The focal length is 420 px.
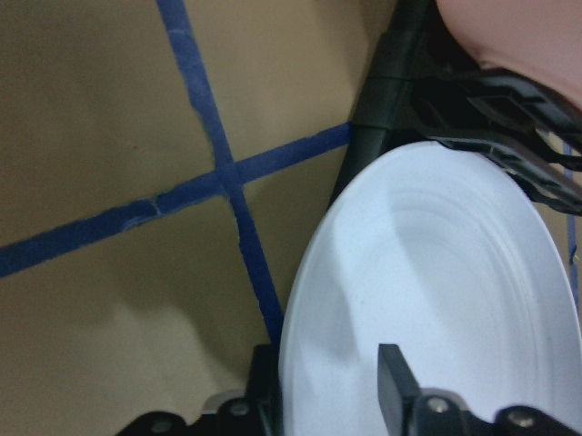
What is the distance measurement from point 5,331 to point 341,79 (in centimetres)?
16.6

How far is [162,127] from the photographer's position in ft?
0.520

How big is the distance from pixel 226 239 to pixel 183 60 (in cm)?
7.2

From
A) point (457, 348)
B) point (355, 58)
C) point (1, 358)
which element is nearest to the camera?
point (1, 358)

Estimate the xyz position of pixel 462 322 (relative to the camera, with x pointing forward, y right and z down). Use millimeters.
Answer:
(224, 90, 54)

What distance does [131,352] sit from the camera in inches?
6.52

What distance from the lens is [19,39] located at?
0.132 m

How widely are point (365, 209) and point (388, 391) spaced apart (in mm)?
70

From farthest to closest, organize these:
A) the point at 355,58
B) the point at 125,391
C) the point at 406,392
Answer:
the point at 355,58 → the point at 125,391 → the point at 406,392

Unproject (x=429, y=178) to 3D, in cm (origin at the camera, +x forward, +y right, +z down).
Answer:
(18.8, 6.1, -1.8)

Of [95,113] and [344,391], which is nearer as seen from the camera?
[95,113]

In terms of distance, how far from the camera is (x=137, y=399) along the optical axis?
0.170m

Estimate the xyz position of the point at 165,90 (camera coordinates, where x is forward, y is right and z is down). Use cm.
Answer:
(15.7, -4.7, -4.8)

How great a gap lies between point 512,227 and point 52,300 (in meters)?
0.211

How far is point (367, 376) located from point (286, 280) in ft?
0.183

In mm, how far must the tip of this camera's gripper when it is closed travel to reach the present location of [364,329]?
34

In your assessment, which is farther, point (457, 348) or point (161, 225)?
point (457, 348)

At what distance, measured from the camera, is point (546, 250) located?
22.1cm

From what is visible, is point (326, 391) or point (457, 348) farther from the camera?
point (457, 348)

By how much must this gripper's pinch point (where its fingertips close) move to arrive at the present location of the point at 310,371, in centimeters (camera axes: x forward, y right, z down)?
(0.6, -0.6, 0.2)

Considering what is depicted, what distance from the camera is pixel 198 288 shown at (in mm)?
175

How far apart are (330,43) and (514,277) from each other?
0.156 metres

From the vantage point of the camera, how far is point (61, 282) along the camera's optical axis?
150mm

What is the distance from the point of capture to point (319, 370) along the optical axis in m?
0.170

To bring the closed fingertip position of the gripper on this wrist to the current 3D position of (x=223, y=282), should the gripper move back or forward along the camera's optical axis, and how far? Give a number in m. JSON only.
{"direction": "forward", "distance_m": 0.020}

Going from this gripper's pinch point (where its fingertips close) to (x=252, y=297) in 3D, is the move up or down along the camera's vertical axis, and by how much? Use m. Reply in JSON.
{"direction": "up", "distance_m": 0.023}

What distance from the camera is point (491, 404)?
8.90 inches
